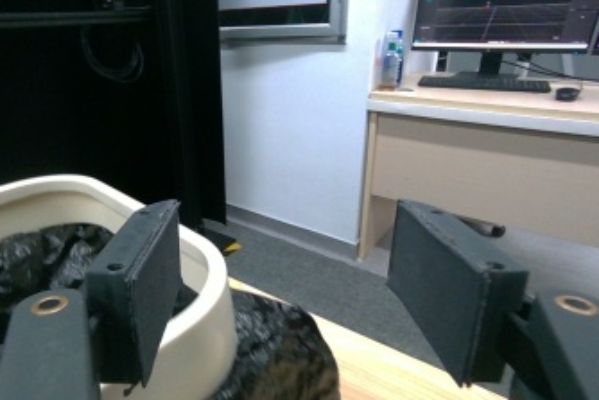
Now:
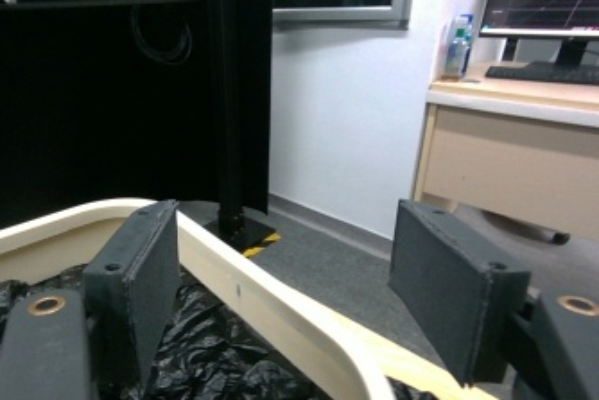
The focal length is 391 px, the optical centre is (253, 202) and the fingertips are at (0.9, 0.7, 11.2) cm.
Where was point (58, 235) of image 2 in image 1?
[0, 206]
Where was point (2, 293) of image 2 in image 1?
out of view
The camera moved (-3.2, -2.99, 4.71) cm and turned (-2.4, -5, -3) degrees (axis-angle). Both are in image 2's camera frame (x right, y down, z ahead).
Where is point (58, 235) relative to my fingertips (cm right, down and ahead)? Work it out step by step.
Match in image 1: (0, 206)
Lens distortion: small
With the camera's turn undone = (0, 206) rotated by (2.4, 5, 3) degrees = (46, 178)
Disparity in y = 178 - 235 = -57 px
Pixels from centre = 178 - 202 = -24 px
Depth = (focal length · move down - pixels from centre · move ahead) / disparity = (391 · (-2.99) - (-24) · 4.71) / (-57) = (-1169.09 - (-113.04)) / (-57) = -1056.05 / (-57) = 18.5 cm
Right of the camera = (x - centre x) · depth / focal length = (58 - 253) · 18.5 / 391 = -9.2 cm
Down from the camera = (y - centre y) · depth / focal length = (235 - 202) · 18.5 / 391 = 1.6 cm
From the fingertips = (right, down, depth) - fingertips = (-9.2, 1.6, 18.5) - (0.9, 0.7, 11.2) = (-10.1, 0.9, 7.3) cm
Between the fingers? no
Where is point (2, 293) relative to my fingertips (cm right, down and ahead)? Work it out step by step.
Match in image 1: out of view, so can't triangulate
Depth ≈ 16.5 cm
Right of the camera = (x - centre x) · depth / focal length = (2 - 253) · 16.5 / 391 = -10.6 cm
Down from the camera = (y - centre y) · depth / focal length = (293 - 202) · 16.5 / 391 = 3.8 cm
From the fingertips = (right, down, depth) - fingertips = (-10.6, 3.8, 16.5) - (0.9, 0.7, 11.2) = (-11.5, 3.1, 5.3) cm
Between the fingers? no
